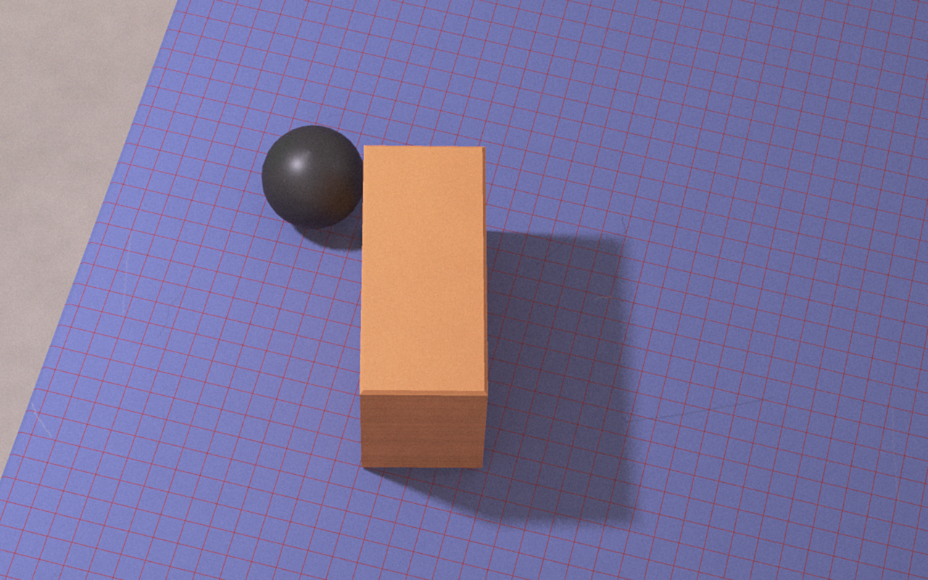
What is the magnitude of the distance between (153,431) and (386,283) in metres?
0.12

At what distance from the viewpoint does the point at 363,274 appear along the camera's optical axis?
1.01 metres

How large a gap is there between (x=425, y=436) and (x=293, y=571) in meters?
0.08

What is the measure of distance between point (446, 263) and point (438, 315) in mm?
23

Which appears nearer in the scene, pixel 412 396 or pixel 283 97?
pixel 412 396

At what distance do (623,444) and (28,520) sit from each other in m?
0.24

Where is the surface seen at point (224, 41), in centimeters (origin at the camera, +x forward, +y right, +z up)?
(114.7, -10.7, 11.1)

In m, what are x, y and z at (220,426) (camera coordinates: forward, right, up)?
(1.057, -0.100, -0.056)

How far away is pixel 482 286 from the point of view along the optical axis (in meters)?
1.01

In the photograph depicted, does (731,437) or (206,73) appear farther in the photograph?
(206,73)

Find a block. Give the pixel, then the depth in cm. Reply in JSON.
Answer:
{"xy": [423, 307], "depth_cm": 100.6}

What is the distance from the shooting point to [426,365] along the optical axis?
99.4 centimetres

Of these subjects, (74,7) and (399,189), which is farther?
(74,7)

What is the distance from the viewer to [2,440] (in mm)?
1757

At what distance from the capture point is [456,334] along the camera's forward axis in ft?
3.28

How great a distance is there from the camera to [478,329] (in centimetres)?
100.2

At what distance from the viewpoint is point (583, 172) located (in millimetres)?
1119

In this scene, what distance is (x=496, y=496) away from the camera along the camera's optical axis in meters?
1.04
